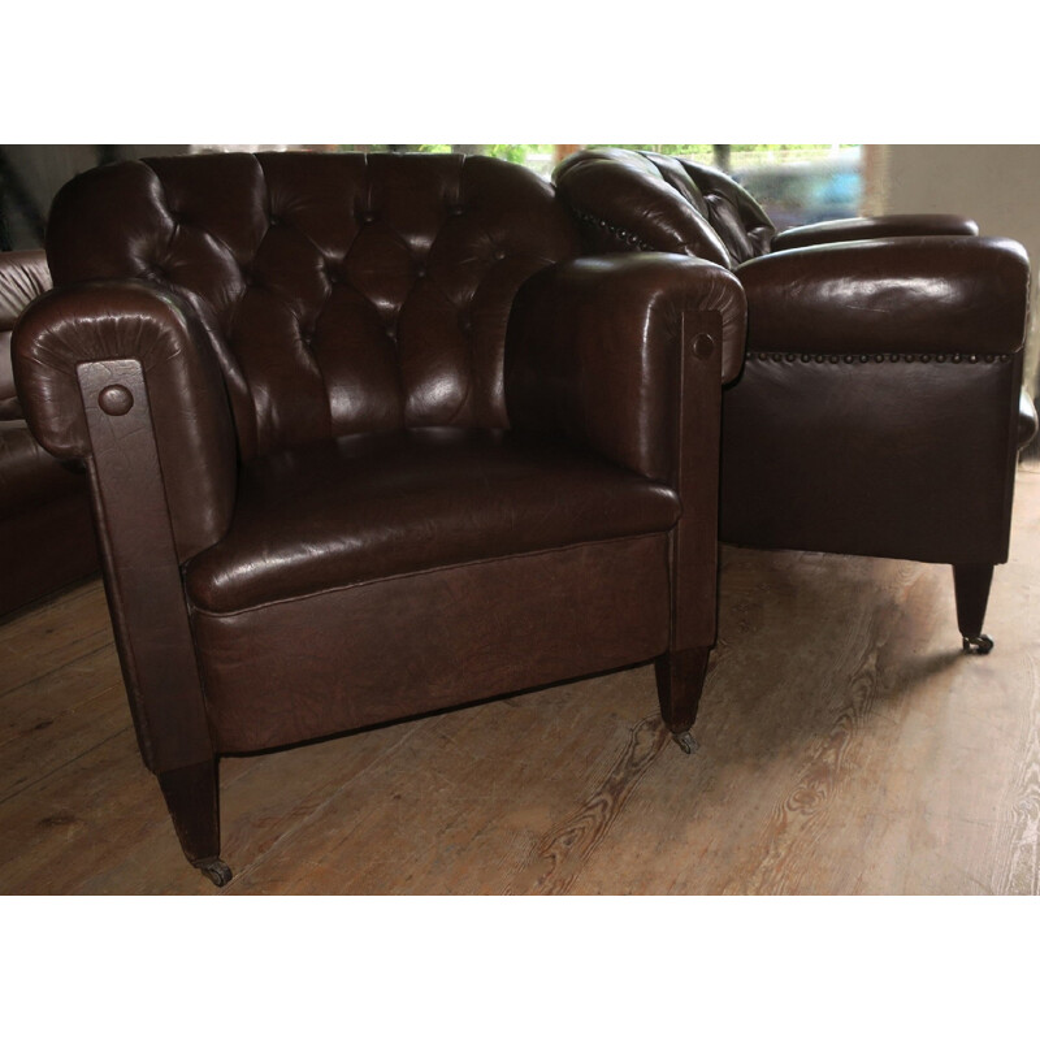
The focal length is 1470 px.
[request] Tell me if the leather seat cushion at (412, 510) is beyond 3 metres from the camera. Return a boolean.
[reply] false
[request] Depth-wise, how much farther is the chair back cushion at (328, 277) than pixel (358, 640)? (Unit: metres) Number only.
[reply] 0.39
[request] Work out how far the leather seat cushion at (412, 510) is from the chair back cushion at (328, 277). (Unit: metres) Number only.
[reply] 0.54
[request] What depth would a depth sensor at the camera report for pixel (867, 637)? (Unit: metres) Number only.
[reply] 2.13
